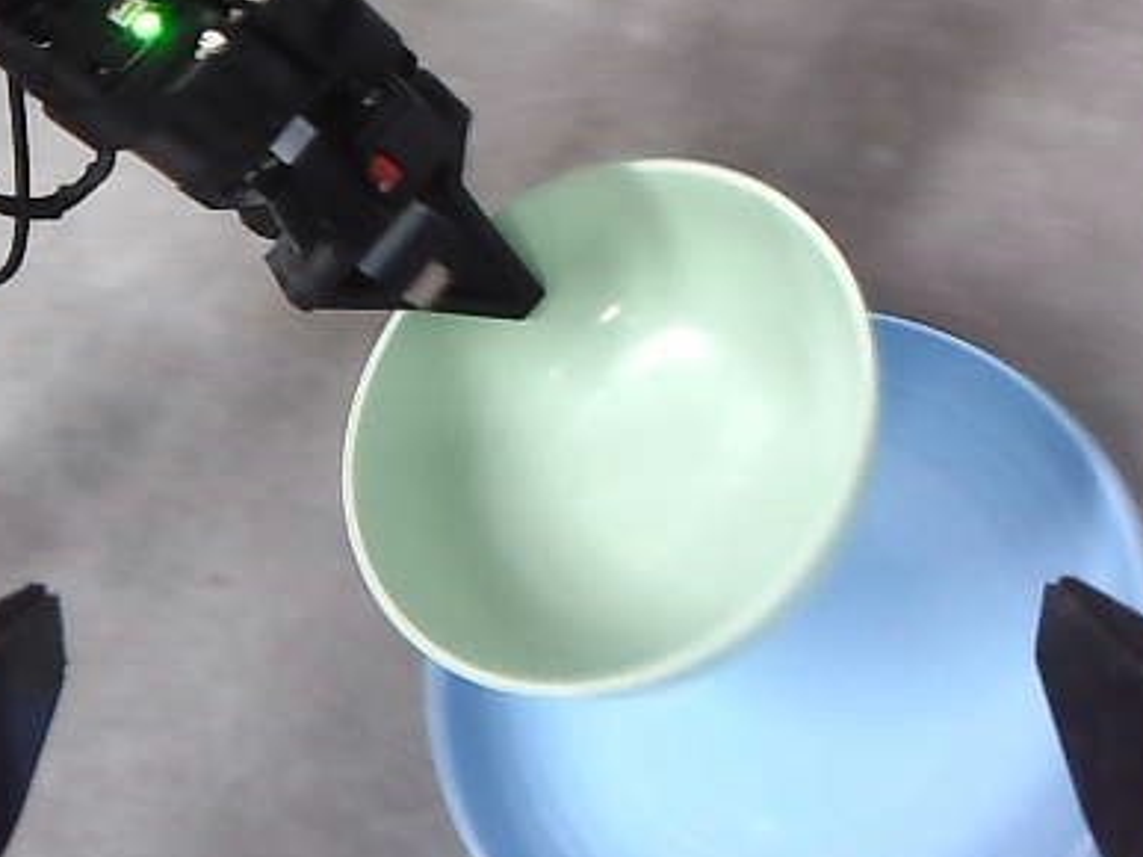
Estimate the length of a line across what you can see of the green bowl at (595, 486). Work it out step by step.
True size ≈ 13.8 cm
Edge pixels: (409, 633), (825, 239)
Apparent size = √((825 − 409)² + (633 − 239)²) = 573 px
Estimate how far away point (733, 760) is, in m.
0.371
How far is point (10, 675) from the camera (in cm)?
11.2
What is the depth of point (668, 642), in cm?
32.8
